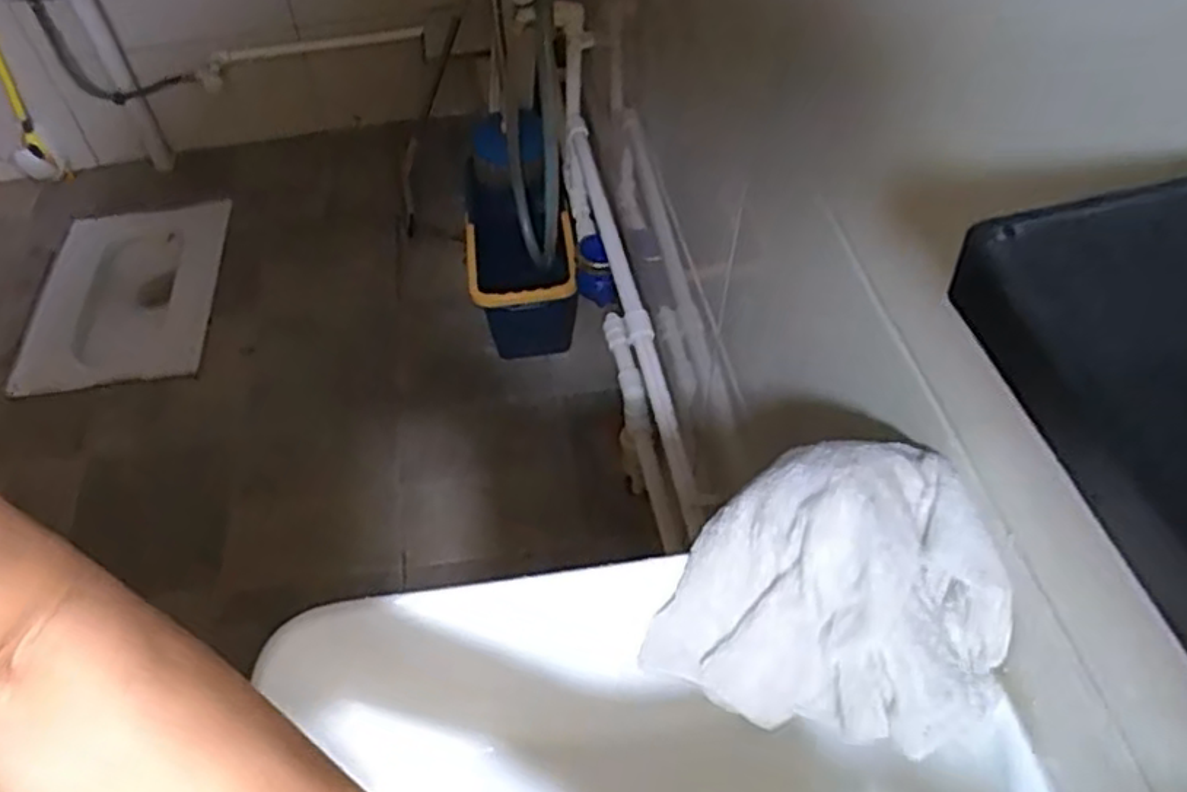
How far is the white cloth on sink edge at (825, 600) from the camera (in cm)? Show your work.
Opposite edges: (648, 627), (1013, 627)
Actual size ≈ 18.8 cm
Size in pixels = 1013 − 648 = 365 px
Focal length ≈ 830 px
Distance = focal length × actual size ÷ size in pixels = 830 × 18.8 ÷ 365 = 42.8 cm
